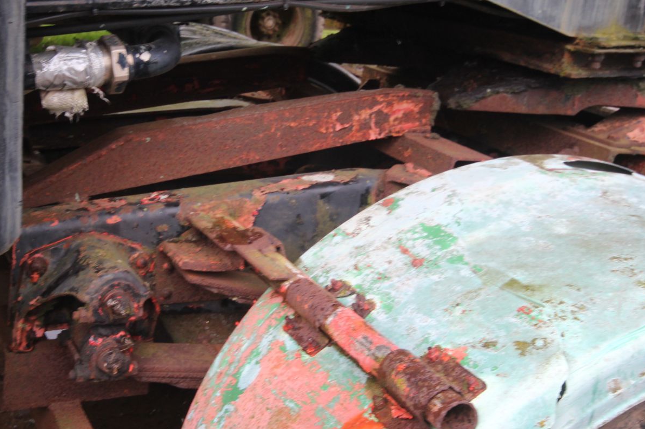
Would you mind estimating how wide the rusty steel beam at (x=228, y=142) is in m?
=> about 0.10m
